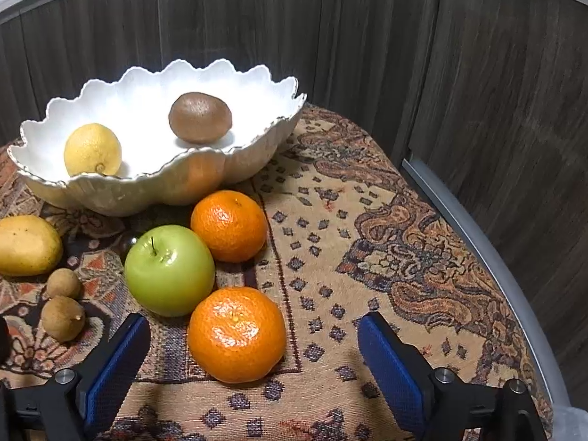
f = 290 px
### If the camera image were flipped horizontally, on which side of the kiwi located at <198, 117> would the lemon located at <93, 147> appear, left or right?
Right.

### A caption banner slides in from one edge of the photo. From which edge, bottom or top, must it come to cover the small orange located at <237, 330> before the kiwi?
Bottom.

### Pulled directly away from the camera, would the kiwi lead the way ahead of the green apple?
Yes.

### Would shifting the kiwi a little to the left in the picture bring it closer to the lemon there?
Yes.

